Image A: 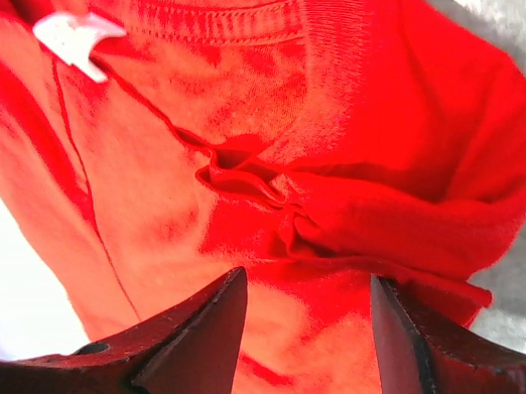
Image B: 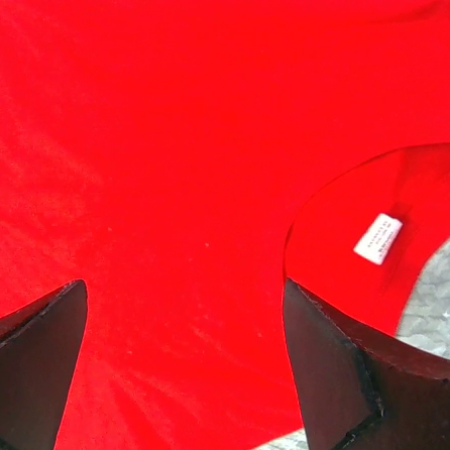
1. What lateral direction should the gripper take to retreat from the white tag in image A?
Right.
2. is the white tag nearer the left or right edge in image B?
Right.
